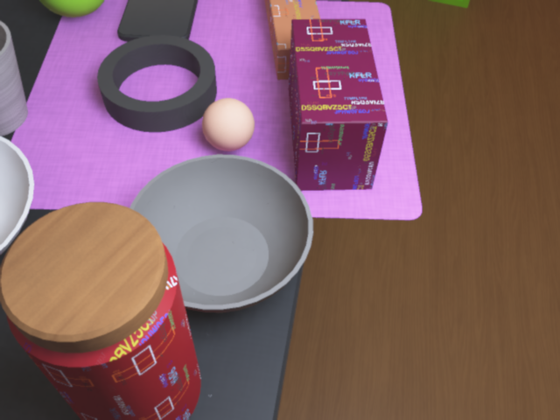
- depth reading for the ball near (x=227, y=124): 45.1cm
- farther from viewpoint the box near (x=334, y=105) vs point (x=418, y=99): point (x=418, y=99)
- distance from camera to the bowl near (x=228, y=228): 43.2cm
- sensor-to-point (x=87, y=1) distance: 55.7cm
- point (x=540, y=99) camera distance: 148.7cm
